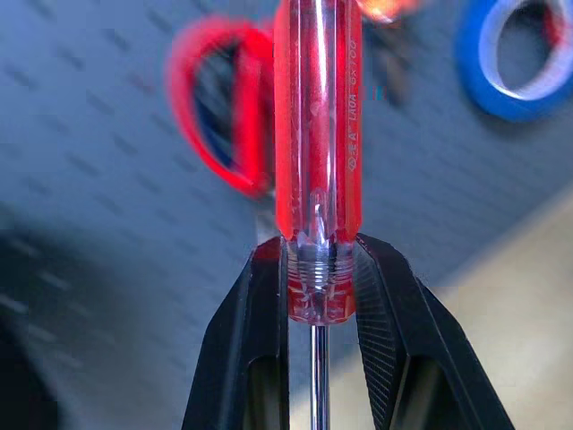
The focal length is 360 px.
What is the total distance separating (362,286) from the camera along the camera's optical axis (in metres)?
0.090

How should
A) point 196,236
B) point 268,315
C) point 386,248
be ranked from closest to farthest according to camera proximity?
point 268,315
point 386,248
point 196,236

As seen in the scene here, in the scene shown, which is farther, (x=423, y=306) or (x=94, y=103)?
(x=94, y=103)

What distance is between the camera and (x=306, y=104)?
0.091 m

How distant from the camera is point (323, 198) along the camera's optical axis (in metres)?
0.094

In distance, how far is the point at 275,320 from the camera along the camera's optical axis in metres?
0.066

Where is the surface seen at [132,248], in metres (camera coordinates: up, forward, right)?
(-0.019, 0.220, -0.096)

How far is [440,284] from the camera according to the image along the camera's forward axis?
13.52 inches

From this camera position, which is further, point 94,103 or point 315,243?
point 94,103

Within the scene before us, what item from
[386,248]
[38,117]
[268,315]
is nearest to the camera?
[268,315]

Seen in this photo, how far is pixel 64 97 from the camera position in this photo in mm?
185

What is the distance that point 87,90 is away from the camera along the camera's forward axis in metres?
0.188

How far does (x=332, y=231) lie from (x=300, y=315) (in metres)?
0.026

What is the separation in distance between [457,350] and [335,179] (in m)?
0.050

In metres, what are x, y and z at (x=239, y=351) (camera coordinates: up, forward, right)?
(-0.024, 0.062, -0.008)

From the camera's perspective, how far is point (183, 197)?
0.221 m

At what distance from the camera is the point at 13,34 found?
0.558ft

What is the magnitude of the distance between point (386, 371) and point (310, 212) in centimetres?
4.4

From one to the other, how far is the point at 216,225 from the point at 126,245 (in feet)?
0.184

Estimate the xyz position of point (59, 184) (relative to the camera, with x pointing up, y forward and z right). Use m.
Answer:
(0.019, 0.197, -0.127)

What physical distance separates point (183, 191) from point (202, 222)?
0.95 inches

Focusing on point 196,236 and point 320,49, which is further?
point 196,236
